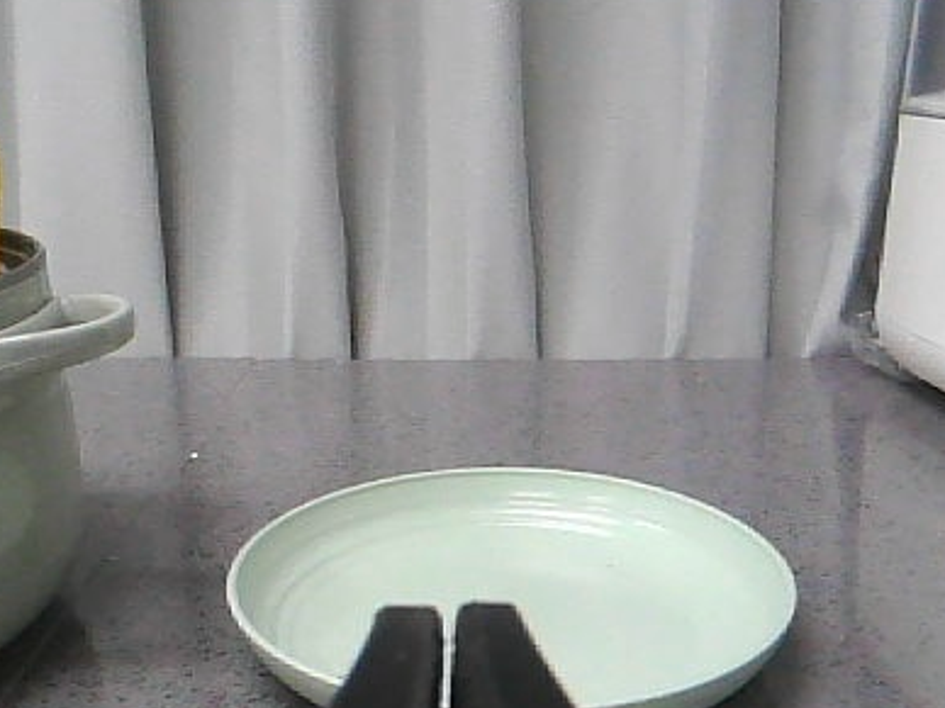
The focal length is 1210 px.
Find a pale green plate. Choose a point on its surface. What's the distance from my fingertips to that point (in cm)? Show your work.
Where the fingertips would meet: pixel (451, 697), depth ≈ 12.0 cm
Pale green plate: pixel (653, 599), depth ≈ 44.4 cm
Forward = object depth - fingertip depth = 44.4 - 12.0 = 32.4 cm
Right of the fingertips ≈ 7.4 cm
Down from the fingertips ≈ 4.5 cm
Distance = sqrt(forward^2 + right^2 + down^2) = sqrt(32.4^2 + 7.4^2 + 4.5^2) = 33.5 cm
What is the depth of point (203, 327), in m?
0.831
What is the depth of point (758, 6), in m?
0.746
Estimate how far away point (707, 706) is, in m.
0.366
